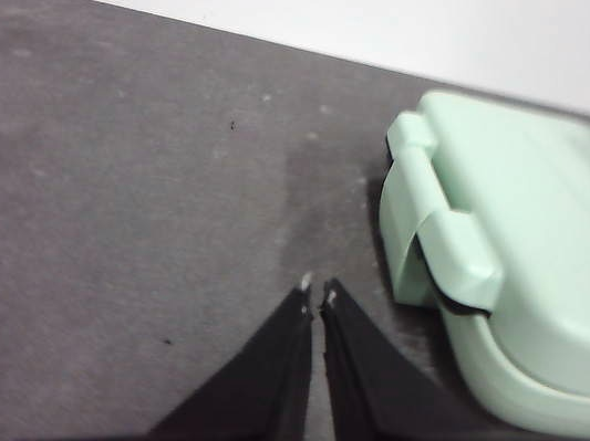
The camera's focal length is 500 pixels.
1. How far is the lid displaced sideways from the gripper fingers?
Right by 11.6 cm
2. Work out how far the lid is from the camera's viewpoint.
About 25.8 cm
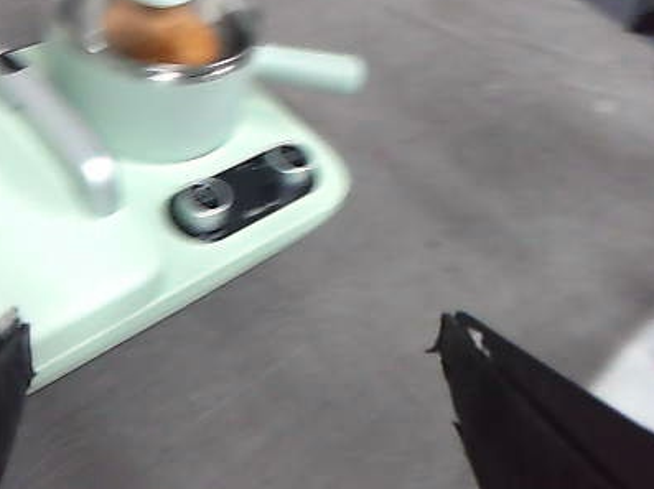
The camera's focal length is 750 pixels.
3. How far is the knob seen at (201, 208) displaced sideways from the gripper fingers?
Left by 2.6 cm
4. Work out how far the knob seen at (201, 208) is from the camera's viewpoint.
About 50.4 cm
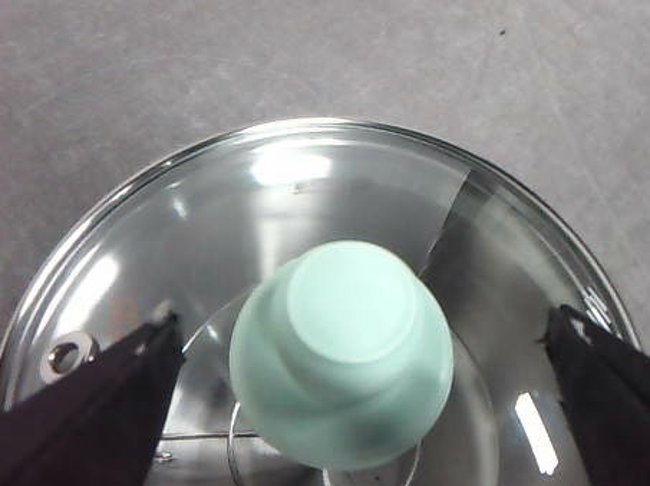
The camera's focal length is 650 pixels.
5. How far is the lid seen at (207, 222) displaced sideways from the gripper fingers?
Left by 4.7 cm
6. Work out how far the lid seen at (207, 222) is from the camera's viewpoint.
About 18.7 cm
